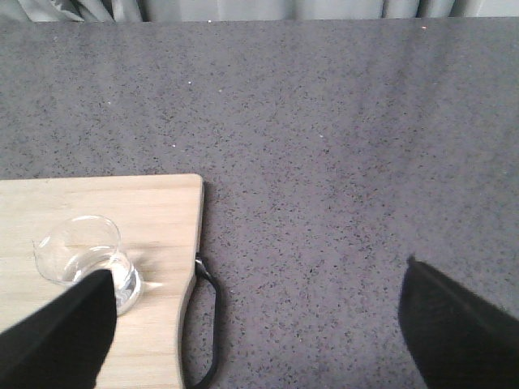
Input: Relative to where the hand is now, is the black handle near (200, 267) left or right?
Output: left
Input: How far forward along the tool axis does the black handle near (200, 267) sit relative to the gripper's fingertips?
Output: around 0.166 meters
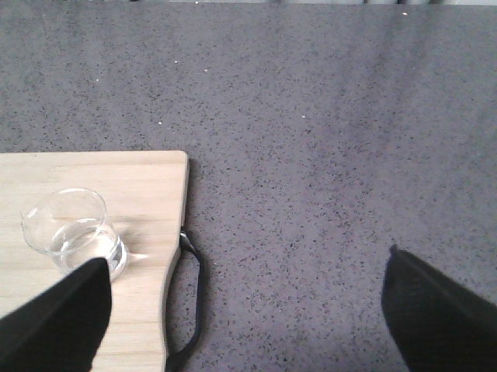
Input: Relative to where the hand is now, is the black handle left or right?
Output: left
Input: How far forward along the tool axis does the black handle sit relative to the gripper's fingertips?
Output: around 0.092 meters
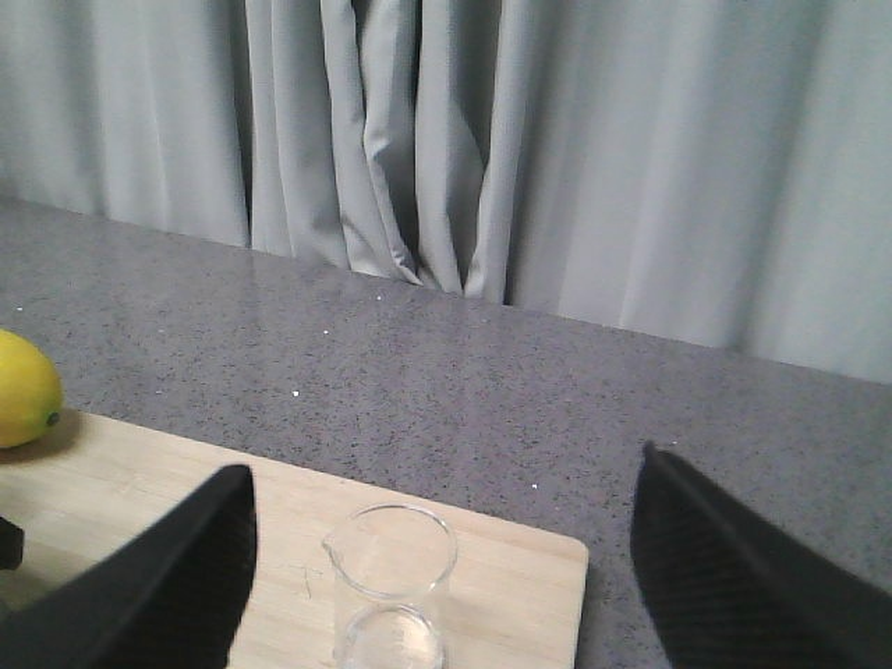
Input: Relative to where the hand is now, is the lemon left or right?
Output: left
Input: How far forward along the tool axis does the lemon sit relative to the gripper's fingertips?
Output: around 0.239 meters
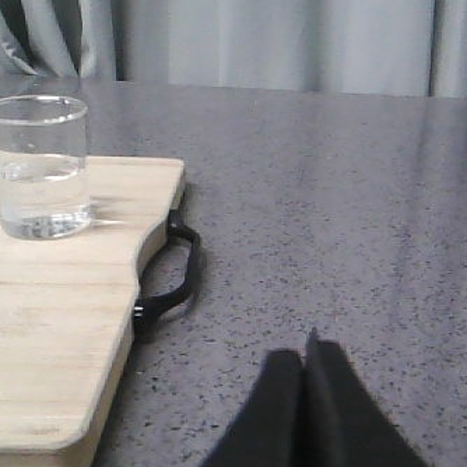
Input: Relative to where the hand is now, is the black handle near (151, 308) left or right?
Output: left
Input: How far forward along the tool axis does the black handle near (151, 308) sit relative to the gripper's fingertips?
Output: around 0.162 meters
